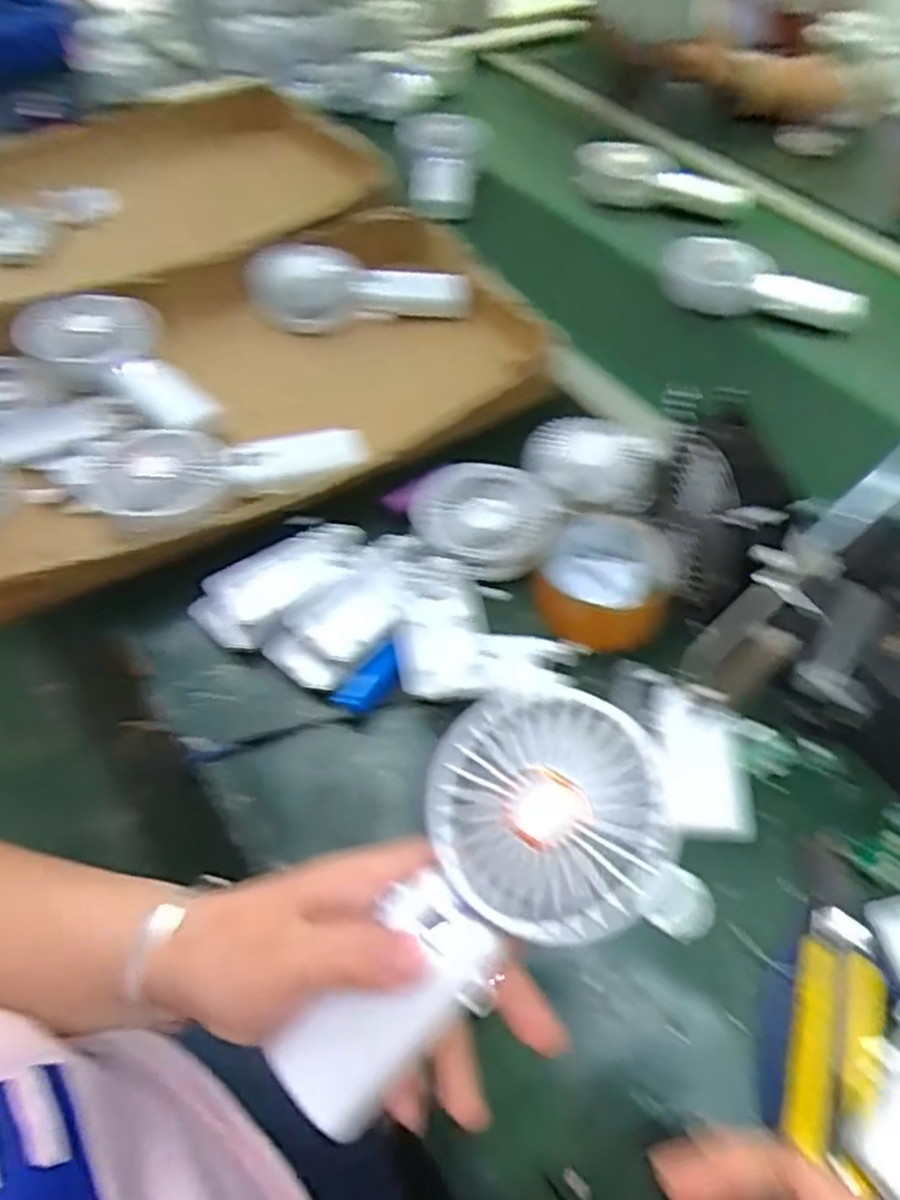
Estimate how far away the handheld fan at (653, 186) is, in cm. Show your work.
Edge pixels: (575, 172), (753, 196)
Physical size ~ 21.6 cm
Apparent size = sqrt((753 - 575)**2 + (196 - 172)**2) = 180 px
Focal length ~ 730 px
Depth = focal length * physical size / apparent size = 730 * 21.6 / 180 = 87.6 cm
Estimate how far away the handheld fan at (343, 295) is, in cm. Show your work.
Edge pixels: (246, 290), (471, 290)
Physical size ~ 21.2 cm
Apparent size = 471 - 246 = 225 px
Depth = focal length * physical size / apparent size = 730 * 21.2 / 225 = 68.8 cm
